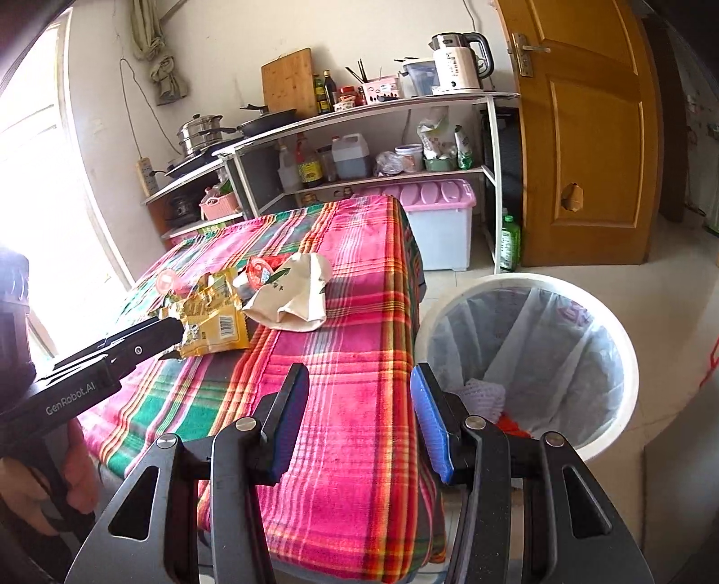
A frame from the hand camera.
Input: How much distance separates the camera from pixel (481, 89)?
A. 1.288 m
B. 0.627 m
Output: B
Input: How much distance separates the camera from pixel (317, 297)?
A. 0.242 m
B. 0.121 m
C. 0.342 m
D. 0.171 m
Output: A
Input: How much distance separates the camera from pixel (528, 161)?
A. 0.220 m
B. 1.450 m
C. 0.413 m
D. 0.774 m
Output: D
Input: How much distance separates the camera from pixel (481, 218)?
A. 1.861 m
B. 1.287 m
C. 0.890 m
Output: B
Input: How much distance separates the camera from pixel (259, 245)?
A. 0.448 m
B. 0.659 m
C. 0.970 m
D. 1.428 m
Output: A
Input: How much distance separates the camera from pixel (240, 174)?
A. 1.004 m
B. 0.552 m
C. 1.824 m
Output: A
